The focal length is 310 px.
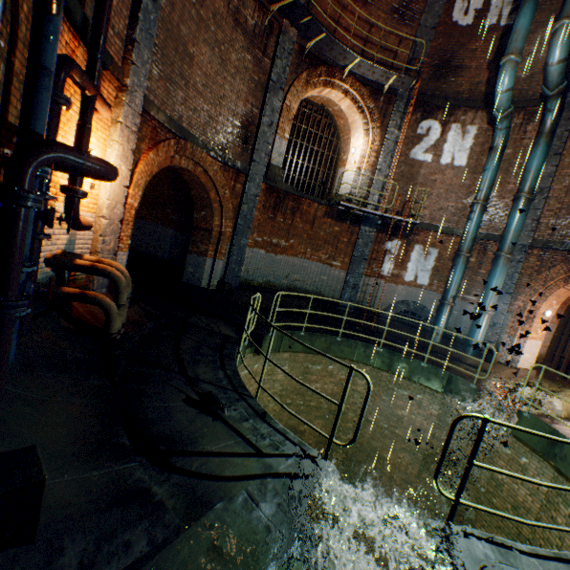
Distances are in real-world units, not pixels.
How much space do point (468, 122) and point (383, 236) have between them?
542 cm

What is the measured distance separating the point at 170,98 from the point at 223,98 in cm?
229

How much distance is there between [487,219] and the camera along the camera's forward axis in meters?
12.2

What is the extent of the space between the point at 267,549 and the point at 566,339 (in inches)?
630

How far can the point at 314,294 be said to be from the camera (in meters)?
13.7

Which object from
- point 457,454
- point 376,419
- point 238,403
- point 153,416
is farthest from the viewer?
point 376,419

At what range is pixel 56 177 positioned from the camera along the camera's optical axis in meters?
4.72

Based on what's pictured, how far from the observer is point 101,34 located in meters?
4.41

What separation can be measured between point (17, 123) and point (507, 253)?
1349cm

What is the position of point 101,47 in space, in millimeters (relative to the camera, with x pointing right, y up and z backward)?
(-2671, 3456, -4449)

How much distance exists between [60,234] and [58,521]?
4.65 meters

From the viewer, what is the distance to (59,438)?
110 inches

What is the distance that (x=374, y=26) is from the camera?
40.0ft

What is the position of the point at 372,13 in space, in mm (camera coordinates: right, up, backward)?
(3342, 10408, -12009)

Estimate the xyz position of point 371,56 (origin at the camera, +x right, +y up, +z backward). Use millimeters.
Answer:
(3455, 9150, -12523)

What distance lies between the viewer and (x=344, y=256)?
44.8 ft

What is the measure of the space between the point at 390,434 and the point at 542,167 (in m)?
10.8

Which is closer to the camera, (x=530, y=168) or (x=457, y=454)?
(x=457, y=454)

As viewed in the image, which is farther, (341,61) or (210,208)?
(341,61)

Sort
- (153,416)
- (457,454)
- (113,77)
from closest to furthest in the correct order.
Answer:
1. (153,416)
2. (113,77)
3. (457,454)

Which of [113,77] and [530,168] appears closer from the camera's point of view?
[113,77]

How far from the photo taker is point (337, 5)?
37.7ft

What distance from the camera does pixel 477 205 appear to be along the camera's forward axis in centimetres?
1188
